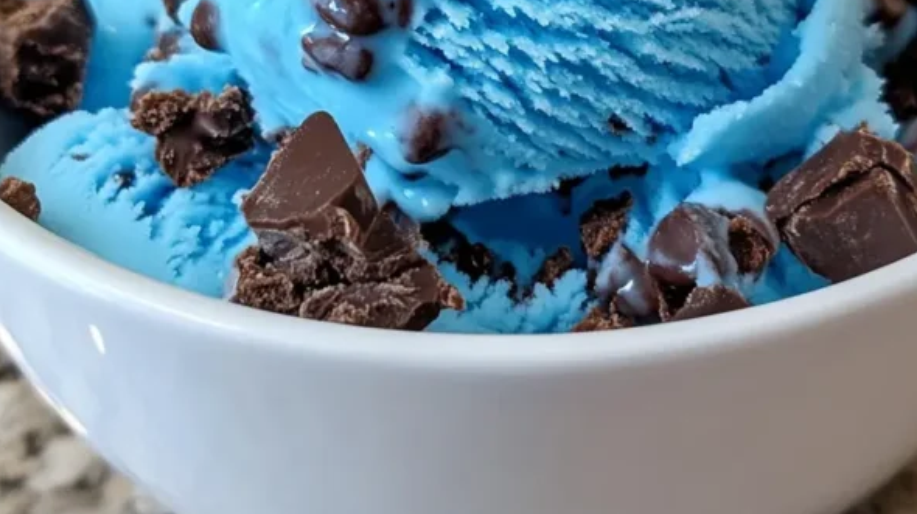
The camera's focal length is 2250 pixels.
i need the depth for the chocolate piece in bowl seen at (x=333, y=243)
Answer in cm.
about 20.2 cm

